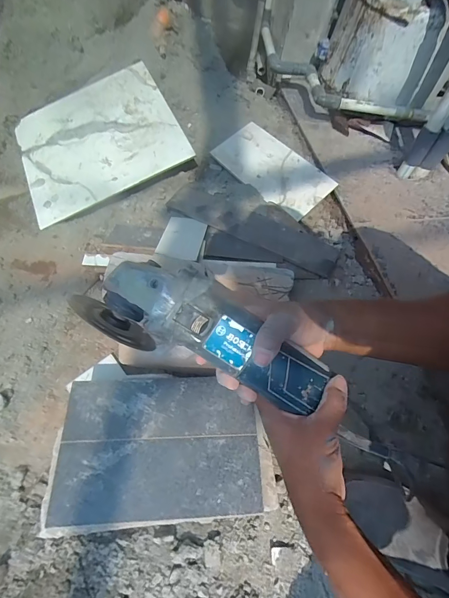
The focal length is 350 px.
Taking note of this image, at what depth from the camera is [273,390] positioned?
32.9cm

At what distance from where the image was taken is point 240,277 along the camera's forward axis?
2.105ft

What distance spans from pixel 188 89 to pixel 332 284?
716mm

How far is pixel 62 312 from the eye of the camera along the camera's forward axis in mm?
681

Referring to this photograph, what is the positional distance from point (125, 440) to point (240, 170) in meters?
0.64

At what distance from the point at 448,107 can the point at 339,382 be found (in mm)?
726

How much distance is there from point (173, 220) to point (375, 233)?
1.489 feet

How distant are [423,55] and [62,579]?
1.26 m

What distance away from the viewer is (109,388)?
519mm

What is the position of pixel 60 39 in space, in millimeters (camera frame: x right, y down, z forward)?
(-475, -750, 981)

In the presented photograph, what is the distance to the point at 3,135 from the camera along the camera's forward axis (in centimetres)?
96.6

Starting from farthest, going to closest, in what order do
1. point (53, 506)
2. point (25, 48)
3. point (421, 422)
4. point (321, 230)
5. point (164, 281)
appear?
point (25, 48) → point (321, 230) → point (421, 422) → point (53, 506) → point (164, 281)

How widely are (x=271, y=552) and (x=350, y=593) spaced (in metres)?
0.28

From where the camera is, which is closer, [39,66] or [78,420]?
[78,420]

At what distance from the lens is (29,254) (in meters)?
0.77

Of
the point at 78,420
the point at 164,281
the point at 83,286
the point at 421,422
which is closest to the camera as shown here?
the point at 164,281

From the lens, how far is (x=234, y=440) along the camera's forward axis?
485 millimetres

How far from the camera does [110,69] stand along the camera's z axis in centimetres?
102.8

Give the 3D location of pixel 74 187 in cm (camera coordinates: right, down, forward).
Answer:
(-36.7, -27.3, 84.2)

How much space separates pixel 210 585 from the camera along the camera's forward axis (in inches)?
18.70

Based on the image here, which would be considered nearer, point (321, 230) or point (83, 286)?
point (83, 286)

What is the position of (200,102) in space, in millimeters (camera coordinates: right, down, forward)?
(-70, -565, 983)

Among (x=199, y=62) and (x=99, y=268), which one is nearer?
(x=99, y=268)
